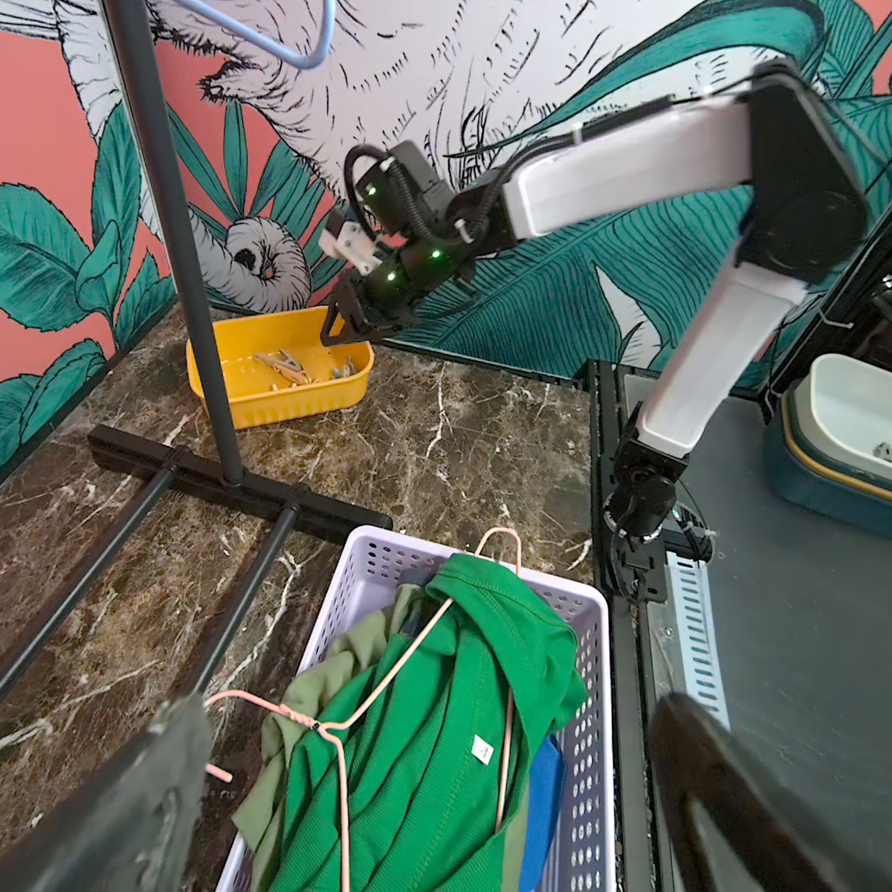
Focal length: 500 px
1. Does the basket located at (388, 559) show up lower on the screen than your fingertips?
no
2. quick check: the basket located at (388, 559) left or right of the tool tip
left
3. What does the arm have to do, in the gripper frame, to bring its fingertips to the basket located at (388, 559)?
1.4 inches left, 10.0 inches down, 13.5 inches forward
